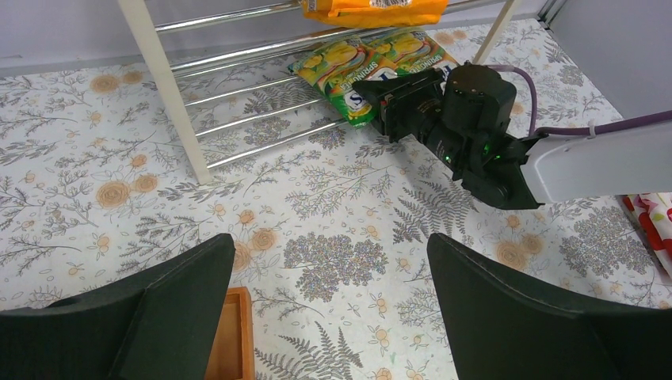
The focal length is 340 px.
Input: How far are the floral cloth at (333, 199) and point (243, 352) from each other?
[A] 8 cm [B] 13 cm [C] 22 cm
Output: [C] 22 cm
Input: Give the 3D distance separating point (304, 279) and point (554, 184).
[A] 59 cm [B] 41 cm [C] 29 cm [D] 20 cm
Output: [C] 29 cm
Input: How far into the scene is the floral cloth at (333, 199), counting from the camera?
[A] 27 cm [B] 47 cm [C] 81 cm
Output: [B] 47 cm
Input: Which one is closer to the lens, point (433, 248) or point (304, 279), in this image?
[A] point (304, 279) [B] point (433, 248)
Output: [B] point (433, 248)
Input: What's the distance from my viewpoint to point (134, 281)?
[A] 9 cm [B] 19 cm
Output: [A] 9 cm
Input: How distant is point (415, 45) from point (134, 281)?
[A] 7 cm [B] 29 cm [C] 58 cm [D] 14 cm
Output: [C] 58 cm
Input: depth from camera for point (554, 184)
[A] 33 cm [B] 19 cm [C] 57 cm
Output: [A] 33 cm
